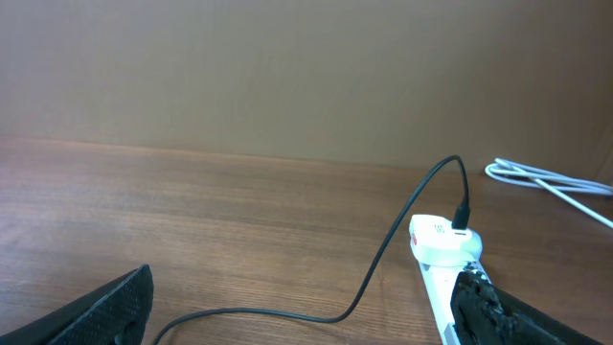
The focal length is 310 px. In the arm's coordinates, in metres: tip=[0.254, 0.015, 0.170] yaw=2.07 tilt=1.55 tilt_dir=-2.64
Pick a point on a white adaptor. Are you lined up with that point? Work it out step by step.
White adaptor: pixel (445, 247)
Where the gripper would land if lowered straight down: below the picture
Error right in the picture ≈ 0.154 m
Error up in the picture ≈ 0.188 m
Picture right, in the arm's axes = (cos(yaw), sin(yaw)) = (cos(2.07), sin(2.07)) = (-0.479, 0.878)
Picture up, in the arm's axes = (-sin(yaw), cos(yaw)) = (-0.878, -0.479)
Move = error right × picture right + error up × picture up = 0.154 × (-0.479, 0.878) + 0.188 × (-0.878, -0.479) = (-0.239, 0.045) m
New position = tip + move = (0.254, 0.015) + (-0.239, 0.045) = (0.015, 0.060) m
Length of the move = √((-0.239)² + 0.045²) = 0.243 m
Lined up (within 0.02 m)? 0.243 ≥ 0.02, so no
